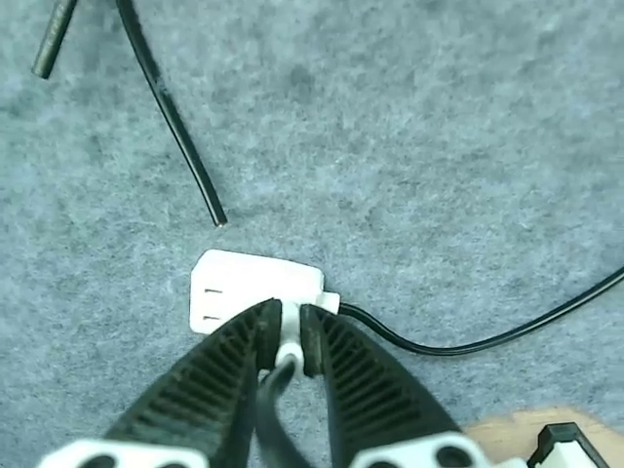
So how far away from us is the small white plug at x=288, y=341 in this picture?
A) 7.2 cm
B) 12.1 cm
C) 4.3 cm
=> B
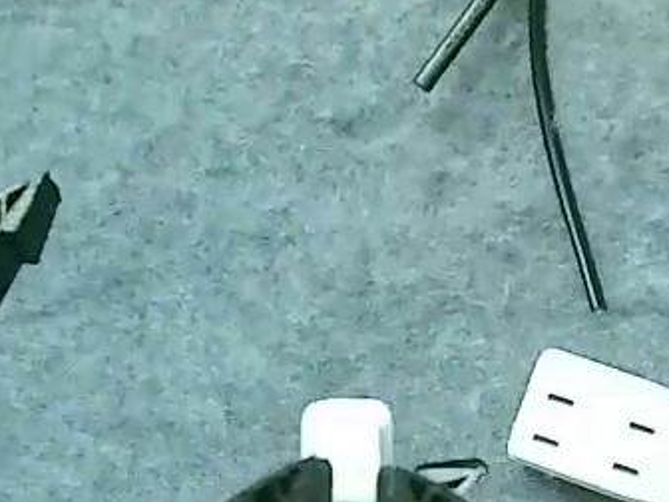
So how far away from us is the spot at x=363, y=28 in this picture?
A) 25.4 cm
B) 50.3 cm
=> A
